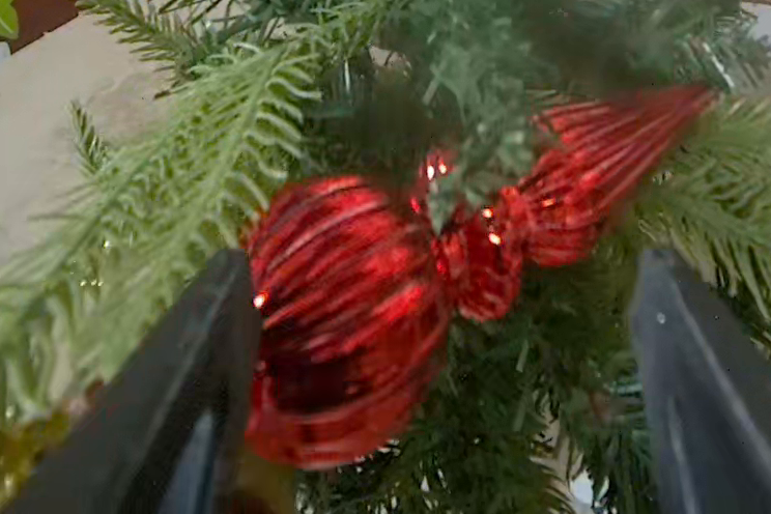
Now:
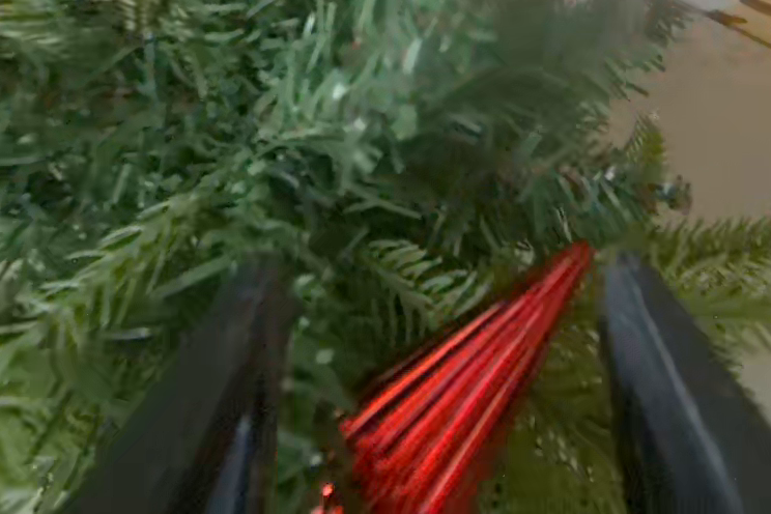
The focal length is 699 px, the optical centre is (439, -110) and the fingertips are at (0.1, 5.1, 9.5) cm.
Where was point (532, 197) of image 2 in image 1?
[655, 59]
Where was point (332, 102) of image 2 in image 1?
out of view
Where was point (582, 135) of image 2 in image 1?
[703, 14]
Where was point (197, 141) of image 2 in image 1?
out of view
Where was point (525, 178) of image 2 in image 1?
[650, 46]
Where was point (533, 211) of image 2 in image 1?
[655, 70]
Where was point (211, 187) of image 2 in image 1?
out of view
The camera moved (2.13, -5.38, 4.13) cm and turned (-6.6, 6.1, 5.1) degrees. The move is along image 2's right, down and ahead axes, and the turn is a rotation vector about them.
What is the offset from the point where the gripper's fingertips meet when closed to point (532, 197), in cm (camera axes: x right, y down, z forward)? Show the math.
Match in image 1: (655, 59)
Lens distortion: small
Corrected for the turn = (655, 59) rotated by (6.6, -6.1, -5.1) degrees = (582, -43)
Shift in y = -43 - 197 = -240 px
Pixels from centre = -43 - (-110) = 67 px
Depth = (focal length * move down - pixels from centre * move ahead) / shift = (699 * (-5.38) - 67 * 4.13) / (-240) = (-3760.62 - 276.71) / (-240) = -4037.33 / (-240) = 16.8 cm
Right of the camera: about 2.2 cm
Down from the camera: about 6.9 cm
From the fingertips = (right, down, depth) - fingertips = (2.2, 6.9, 16.8) - (0.1, 5.1, 9.5) = (2.1, 1.8, 7.3) cm
Between the fingers? no
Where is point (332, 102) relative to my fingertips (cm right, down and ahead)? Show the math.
Match in image 1: out of view, so can't triangulate
Estimated depth: about 12.3 cm
Right of the camera: about -1.9 cm
Down from the camera: about 3.5 cm
From the fingertips = (right, down, depth) - fingertips = (-1.9, 3.5, 12.3) - (0.1, 5.1, 9.5) = (-2.0, -1.6, 2.8) cm
Between the fingers? no
